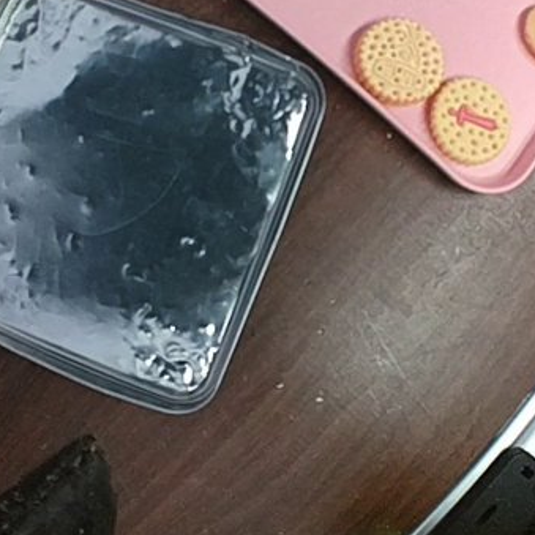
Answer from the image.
Question: Of the two sideways gaps around the pink arrow, is the gap to the left border the larger one?
Answer: yes

Question: For a grab at the centre of this view, which way should the robot correct to get the pink arrow, right or left?
Answer: right

Question: Would the cookies be cut away before the middle if you cropped the photo bit by bit from its right side?
Answer: yes

